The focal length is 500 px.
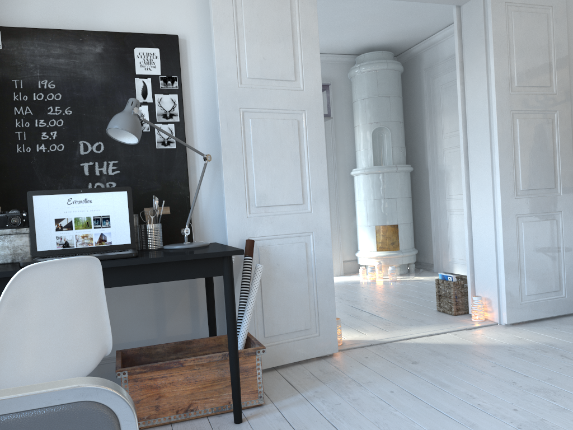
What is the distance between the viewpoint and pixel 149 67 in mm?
2672

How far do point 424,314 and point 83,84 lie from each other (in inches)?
116

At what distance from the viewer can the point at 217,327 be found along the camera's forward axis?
287 centimetres

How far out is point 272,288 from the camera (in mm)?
2826

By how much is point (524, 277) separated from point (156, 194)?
2.56 m

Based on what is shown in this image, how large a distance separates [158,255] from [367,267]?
14.7 feet

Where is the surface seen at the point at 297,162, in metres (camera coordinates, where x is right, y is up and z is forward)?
(0.07, 0.36, 2.90)

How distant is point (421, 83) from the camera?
20.5 feet

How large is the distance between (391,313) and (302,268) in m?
1.46

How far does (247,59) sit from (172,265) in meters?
1.31

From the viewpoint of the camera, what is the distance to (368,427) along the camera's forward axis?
2040 millimetres

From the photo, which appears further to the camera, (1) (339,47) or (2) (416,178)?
(2) (416,178)

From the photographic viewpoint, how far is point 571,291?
142 inches

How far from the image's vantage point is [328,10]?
191 inches

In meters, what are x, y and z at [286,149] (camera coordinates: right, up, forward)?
(0.00, 0.43, 2.87)

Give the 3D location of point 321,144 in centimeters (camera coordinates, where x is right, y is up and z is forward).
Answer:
(21, 48, 297)

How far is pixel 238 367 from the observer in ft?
7.09

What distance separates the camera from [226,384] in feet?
7.46

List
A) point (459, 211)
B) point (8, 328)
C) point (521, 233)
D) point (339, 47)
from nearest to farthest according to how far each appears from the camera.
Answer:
point (8, 328) → point (521, 233) → point (459, 211) → point (339, 47)

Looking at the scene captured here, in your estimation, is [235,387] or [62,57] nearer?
[235,387]

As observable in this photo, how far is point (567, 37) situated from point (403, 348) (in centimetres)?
252

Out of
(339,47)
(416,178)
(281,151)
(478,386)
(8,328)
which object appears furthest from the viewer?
(416,178)

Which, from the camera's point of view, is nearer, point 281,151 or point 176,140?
point 176,140
